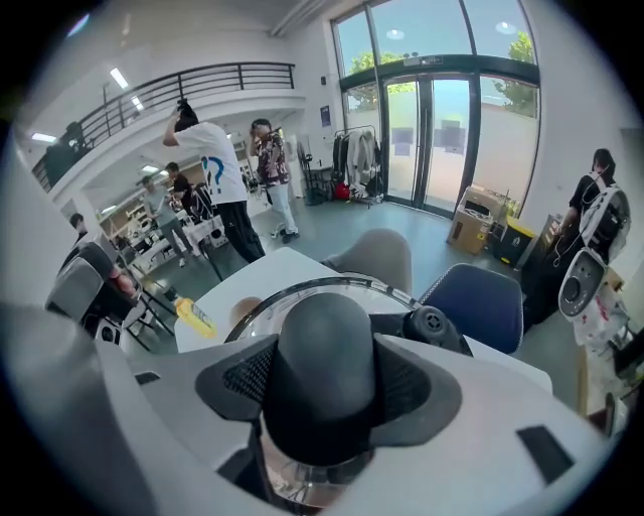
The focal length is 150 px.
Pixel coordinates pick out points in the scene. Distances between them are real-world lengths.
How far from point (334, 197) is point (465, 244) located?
3321 mm

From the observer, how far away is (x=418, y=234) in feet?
7.426

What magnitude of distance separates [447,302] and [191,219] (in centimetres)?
240.4

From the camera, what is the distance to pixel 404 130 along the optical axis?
2.262 meters

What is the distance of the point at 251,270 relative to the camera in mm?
705

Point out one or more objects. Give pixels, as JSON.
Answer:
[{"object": "black lid knob", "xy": [327, 333]}]

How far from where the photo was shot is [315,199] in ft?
13.166

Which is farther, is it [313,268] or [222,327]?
[313,268]

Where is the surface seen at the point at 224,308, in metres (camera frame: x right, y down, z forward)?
(-0.406, 0.190, 0.537)

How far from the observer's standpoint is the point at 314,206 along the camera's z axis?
3789 millimetres

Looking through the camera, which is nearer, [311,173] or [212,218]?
[212,218]

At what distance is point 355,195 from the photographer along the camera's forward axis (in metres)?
3.554

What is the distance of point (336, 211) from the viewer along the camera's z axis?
10.888ft

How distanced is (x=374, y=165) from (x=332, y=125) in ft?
5.315

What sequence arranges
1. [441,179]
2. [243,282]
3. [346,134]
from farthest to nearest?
[346,134] > [441,179] > [243,282]

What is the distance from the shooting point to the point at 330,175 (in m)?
3.925

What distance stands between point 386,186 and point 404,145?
101.6 centimetres

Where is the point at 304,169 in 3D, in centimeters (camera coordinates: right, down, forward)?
(-56.9, -251.4, 376.3)
